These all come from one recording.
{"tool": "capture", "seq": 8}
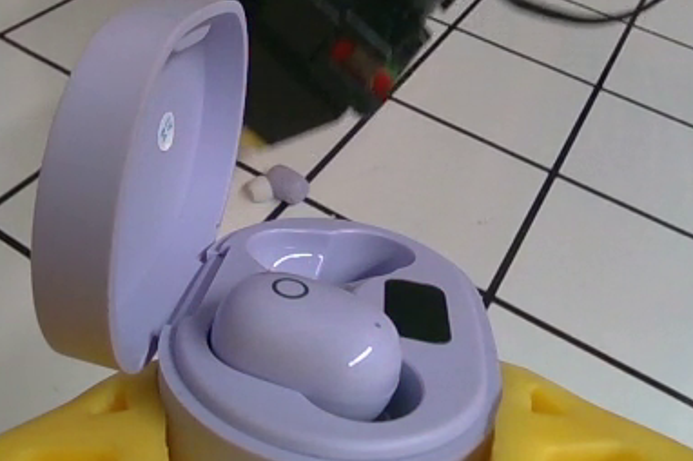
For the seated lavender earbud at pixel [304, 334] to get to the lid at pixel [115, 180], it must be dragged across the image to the left.
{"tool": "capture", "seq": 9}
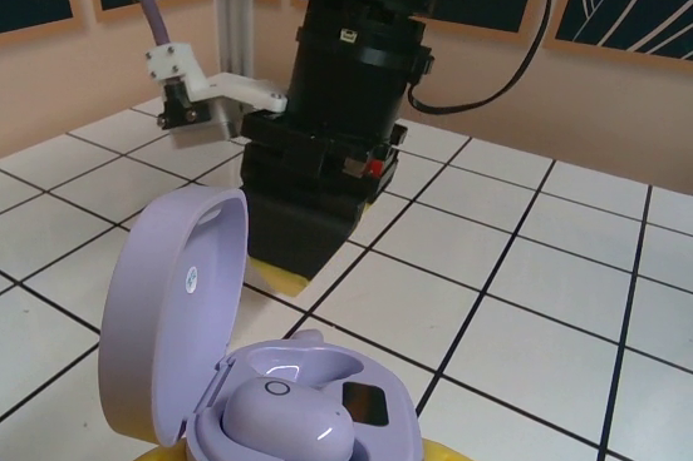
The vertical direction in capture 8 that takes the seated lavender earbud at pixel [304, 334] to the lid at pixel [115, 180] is up.
